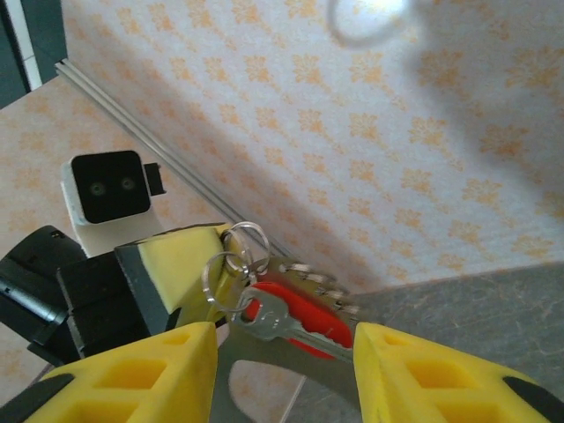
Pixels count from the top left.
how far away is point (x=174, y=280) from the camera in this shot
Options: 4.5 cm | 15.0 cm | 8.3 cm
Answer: 15.0 cm
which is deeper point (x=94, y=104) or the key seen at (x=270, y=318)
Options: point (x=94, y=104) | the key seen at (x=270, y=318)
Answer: point (x=94, y=104)
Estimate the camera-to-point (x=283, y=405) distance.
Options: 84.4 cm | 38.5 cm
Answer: 84.4 cm
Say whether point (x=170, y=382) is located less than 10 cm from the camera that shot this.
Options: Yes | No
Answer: Yes
